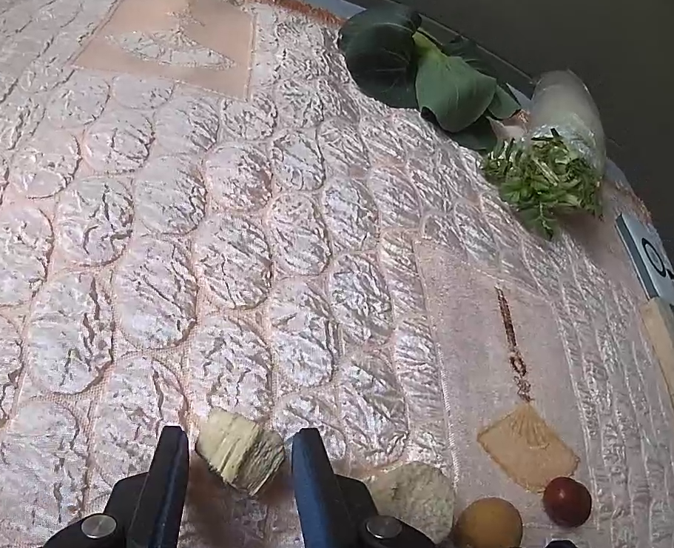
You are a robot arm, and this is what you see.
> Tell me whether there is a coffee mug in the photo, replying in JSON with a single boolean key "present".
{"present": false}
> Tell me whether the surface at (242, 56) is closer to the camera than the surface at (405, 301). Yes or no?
No.
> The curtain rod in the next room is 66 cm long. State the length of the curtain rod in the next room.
66 cm
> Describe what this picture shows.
A gripper's two dark jaws are on either side of a pale, rough chunk on a shiny pink quilted cover, with leafy greens and small round items nearby.
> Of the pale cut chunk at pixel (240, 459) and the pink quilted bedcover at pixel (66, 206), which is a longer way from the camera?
The pink quilted bedcover.
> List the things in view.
gripper jaws, pale chunks, orange round item, red round item, leafy greens, wrapped greens, pink quilted cover
